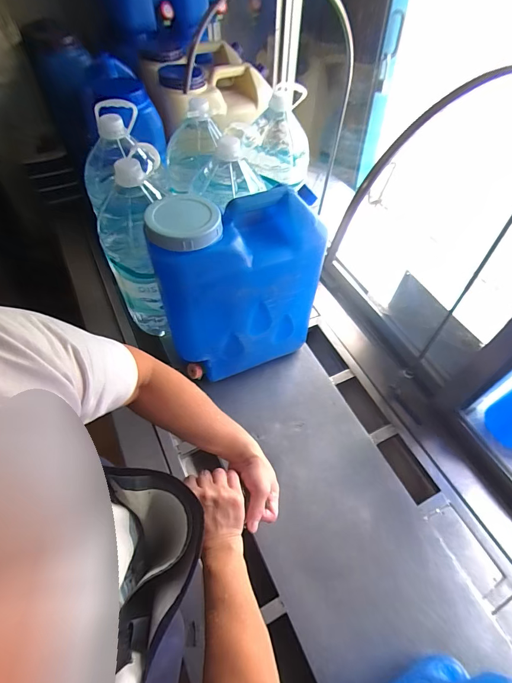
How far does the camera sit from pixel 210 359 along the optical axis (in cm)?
76.7

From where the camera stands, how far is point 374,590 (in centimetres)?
62.0

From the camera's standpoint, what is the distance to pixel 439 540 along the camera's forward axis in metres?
0.668

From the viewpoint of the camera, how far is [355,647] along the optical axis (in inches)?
22.64

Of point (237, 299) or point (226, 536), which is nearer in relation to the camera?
point (226, 536)

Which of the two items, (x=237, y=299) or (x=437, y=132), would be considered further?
(x=437, y=132)

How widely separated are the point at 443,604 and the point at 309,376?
514 mm

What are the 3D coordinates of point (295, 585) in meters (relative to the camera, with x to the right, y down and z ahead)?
(0.072, 0.446, 0.624)

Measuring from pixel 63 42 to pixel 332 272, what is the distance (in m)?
0.899

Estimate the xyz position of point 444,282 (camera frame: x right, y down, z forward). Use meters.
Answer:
(1.209, -0.379, 2.208)

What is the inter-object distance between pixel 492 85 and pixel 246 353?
1.473 m

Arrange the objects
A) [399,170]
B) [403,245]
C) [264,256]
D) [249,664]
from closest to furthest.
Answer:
[249,664]
[264,256]
[399,170]
[403,245]

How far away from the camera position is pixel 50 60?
2.724 ft

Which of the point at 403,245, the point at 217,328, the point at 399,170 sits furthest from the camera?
the point at 403,245

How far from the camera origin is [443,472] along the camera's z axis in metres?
0.761

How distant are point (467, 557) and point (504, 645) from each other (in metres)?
0.135

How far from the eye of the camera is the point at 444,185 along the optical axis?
181.1 centimetres

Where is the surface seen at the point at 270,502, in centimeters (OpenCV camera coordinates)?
(2.3, 24.8, 53.1)

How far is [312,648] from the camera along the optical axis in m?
0.575

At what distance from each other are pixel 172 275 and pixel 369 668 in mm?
729

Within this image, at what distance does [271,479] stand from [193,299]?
1.078 ft

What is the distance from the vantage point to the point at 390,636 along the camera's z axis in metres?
0.582

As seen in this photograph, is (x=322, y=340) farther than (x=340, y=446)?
Yes
